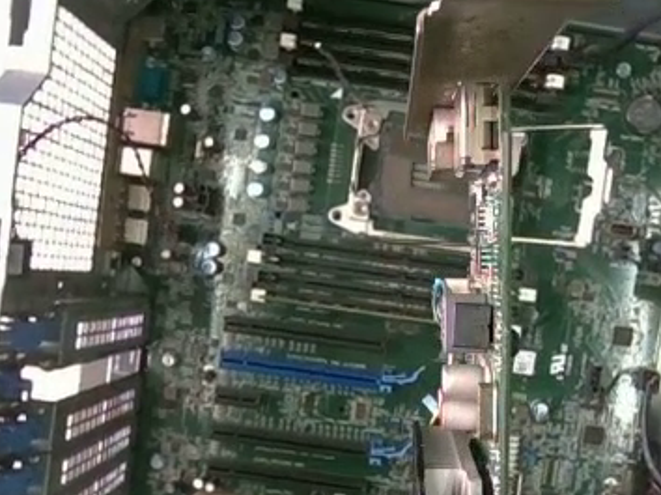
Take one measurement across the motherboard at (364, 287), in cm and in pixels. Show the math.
Physical span: about 29.6 cm
Edges: (129, 262), (660, 320)
Span in the image = sqrt((660 - 129)^2 + (320 - 262)^2) = 534 px
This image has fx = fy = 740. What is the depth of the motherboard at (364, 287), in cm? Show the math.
Distance from the camera = focal length * physical span / span in the image = 740 * 29.6 / 534 = 41.0 cm
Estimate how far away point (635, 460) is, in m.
0.419
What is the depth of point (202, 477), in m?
0.412
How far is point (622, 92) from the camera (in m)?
0.407
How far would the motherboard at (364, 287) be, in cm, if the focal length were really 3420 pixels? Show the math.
Distance from the camera = focal length * physical span / span in the image = 3420 * 29.6 / 534 = 189.6 cm
